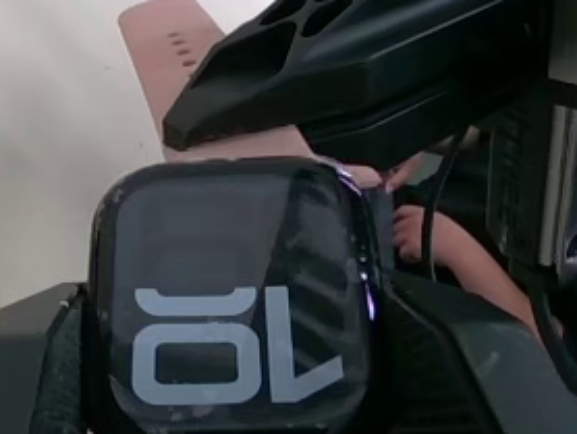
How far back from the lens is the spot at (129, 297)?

9.0 centimetres

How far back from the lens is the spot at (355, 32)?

12.0 centimetres

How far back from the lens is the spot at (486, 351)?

7.6 centimetres

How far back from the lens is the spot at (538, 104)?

15.1 centimetres

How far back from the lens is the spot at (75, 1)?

28.5 centimetres

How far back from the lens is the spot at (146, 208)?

9.6 centimetres

